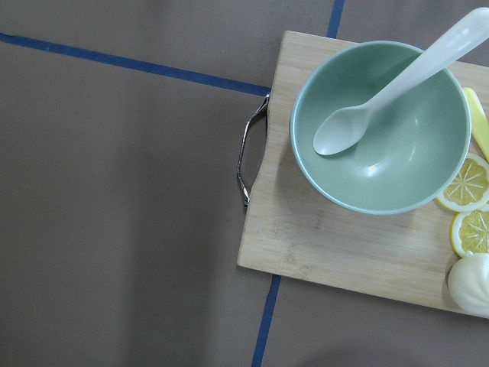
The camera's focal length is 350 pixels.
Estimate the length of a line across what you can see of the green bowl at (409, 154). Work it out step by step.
Real size ≈ 13.6 cm
Edge pixels: (309, 77), (451, 180)
Apparent size = sqrt((451 - 309)^2 + (180 - 77)^2) = 175 px
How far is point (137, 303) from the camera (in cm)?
37.1
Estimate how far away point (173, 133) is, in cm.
36.7
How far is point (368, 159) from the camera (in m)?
0.331
